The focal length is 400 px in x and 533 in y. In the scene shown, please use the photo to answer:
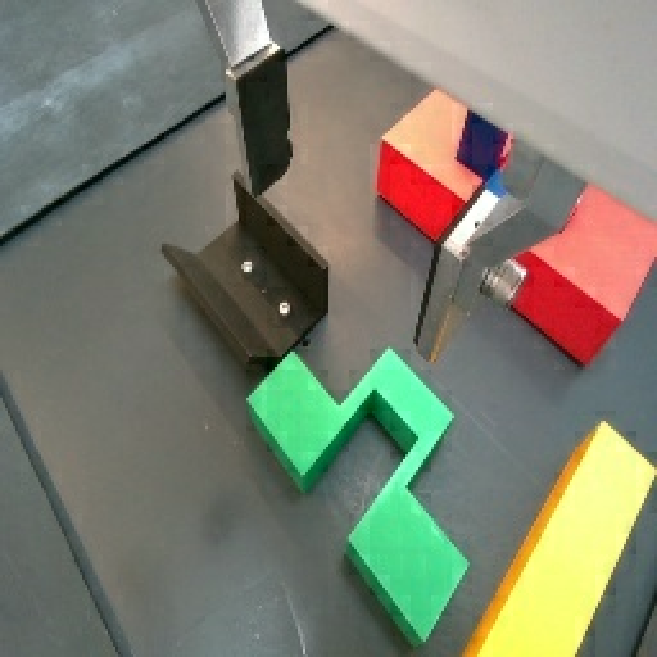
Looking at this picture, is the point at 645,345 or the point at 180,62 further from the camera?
the point at 180,62

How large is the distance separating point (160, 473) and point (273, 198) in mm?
234

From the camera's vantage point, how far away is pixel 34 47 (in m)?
0.421

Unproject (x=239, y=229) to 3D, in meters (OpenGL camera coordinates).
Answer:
(-0.080, 0.073, -0.395)

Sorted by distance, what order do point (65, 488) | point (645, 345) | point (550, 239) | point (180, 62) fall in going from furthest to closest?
point (180, 62) > point (645, 345) > point (550, 239) > point (65, 488)

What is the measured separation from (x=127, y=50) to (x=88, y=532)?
15.44 inches

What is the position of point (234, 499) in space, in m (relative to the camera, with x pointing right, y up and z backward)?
(-0.062, -0.092, -0.288)

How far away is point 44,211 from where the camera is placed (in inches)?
16.27

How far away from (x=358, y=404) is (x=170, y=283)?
7.91 inches

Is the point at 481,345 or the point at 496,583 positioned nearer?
the point at 496,583

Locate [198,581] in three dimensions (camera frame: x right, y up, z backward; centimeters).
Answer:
(-8.1, -12.6, -26.4)

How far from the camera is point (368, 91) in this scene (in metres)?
0.512

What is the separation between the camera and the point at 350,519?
28.2 cm

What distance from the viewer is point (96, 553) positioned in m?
0.272

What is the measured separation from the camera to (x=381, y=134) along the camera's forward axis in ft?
1.545

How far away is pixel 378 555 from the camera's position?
24.3 cm

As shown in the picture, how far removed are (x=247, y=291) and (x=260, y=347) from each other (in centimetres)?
6.0

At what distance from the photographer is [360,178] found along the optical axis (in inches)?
17.24

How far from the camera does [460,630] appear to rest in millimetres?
252

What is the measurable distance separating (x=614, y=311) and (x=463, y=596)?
19.1 cm

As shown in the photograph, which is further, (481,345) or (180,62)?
(180,62)

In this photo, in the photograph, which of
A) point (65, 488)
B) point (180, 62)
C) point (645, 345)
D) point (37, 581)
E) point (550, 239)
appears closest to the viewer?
point (37, 581)

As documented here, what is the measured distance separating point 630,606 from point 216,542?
0.899 ft
